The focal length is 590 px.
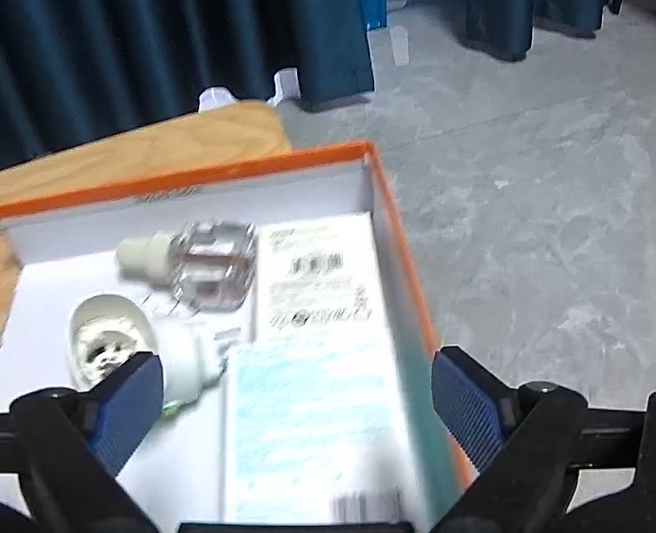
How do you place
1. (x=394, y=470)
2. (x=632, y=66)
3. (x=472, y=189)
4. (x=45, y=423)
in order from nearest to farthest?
(x=45, y=423) < (x=394, y=470) < (x=472, y=189) < (x=632, y=66)

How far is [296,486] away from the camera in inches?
8.21

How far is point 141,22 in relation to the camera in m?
0.903

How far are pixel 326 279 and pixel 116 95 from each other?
887 millimetres

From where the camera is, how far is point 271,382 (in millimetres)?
242

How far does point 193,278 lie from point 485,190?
726 millimetres

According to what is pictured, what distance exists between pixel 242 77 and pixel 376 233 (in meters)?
0.904

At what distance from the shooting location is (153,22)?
2.996 ft

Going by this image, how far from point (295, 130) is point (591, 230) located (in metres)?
0.576

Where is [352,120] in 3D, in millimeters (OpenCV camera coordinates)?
(47, -278, 1122)

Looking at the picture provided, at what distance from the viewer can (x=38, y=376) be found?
29.2 cm

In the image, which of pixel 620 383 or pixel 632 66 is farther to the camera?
pixel 632 66

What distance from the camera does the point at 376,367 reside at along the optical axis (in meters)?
0.243

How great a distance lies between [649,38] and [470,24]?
490mm

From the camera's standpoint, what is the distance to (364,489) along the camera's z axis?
206 mm

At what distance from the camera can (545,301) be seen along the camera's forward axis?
2.551 ft

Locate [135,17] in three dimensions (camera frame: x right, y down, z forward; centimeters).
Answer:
(-32.1, -41.4, 90.1)

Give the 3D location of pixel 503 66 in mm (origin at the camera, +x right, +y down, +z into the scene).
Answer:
(387, -428, 1209)

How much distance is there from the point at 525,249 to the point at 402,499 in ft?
2.309

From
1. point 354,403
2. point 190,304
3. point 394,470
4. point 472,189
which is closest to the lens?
point 394,470

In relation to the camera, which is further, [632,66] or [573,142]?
[632,66]

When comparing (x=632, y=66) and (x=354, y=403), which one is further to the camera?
(x=632, y=66)

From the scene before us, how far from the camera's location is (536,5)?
1257 mm
